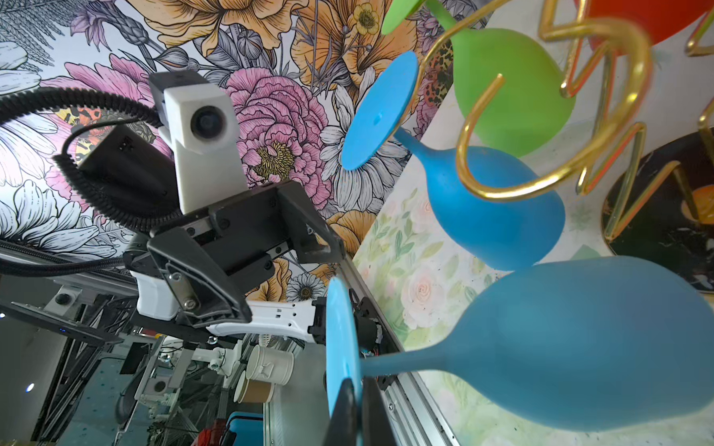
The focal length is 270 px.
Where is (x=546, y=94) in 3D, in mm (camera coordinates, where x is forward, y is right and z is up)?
(235, 162, 102)

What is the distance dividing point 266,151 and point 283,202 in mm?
505

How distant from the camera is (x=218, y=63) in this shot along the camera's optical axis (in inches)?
23.19

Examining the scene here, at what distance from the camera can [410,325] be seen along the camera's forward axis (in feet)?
1.615

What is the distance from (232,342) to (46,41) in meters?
0.603

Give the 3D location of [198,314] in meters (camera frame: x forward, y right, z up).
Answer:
(0.178, -0.107, -0.058)

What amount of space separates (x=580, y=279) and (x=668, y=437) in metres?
0.224

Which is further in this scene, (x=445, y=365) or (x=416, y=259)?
(x=416, y=259)

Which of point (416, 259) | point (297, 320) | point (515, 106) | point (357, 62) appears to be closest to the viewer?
point (515, 106)

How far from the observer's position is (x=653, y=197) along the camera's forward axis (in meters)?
0.268

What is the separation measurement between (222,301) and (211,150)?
0.301 ft

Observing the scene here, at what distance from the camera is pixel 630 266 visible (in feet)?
0.429

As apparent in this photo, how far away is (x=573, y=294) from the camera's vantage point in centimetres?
11.8

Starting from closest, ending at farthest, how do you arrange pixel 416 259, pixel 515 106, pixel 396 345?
1. pixel 515 106
2. pixel 396 345
3. pixel 416 259

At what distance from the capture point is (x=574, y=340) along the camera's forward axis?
0.108 metres

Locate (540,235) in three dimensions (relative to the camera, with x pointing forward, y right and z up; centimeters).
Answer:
(21.4, 14.7, -1.0)

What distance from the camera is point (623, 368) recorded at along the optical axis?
10.4 cm

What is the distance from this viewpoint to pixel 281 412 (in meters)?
0.768

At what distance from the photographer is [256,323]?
469mm

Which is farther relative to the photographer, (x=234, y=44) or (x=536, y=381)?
(x=234, y=44)

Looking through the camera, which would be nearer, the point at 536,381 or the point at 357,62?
the point at 536,381

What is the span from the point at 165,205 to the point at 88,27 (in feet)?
1.747

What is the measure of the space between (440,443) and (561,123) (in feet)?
1.288
